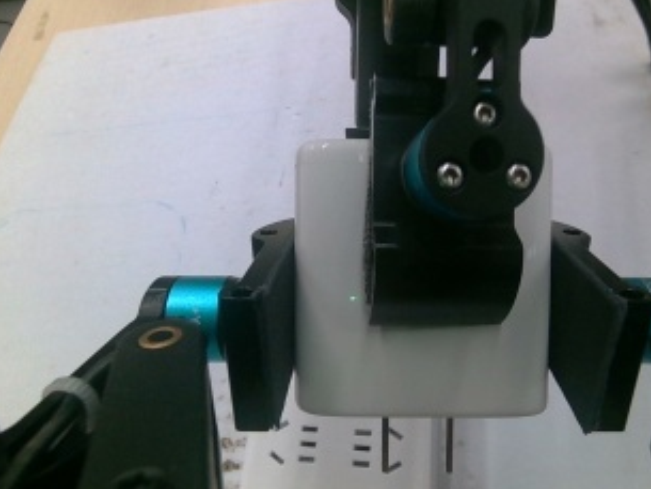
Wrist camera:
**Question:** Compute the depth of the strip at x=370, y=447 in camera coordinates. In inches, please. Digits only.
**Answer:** 7.8

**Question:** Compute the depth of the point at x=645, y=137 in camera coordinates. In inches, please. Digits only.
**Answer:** 9.7

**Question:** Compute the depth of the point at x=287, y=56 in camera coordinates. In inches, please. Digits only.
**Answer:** 14.2

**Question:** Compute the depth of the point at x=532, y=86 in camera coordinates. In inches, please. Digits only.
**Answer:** 11.2

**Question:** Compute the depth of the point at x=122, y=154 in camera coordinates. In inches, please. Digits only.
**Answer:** 14.4

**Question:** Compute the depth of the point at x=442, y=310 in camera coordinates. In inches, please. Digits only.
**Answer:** 3.1

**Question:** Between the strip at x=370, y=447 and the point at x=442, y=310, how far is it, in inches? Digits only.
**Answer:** 5.6

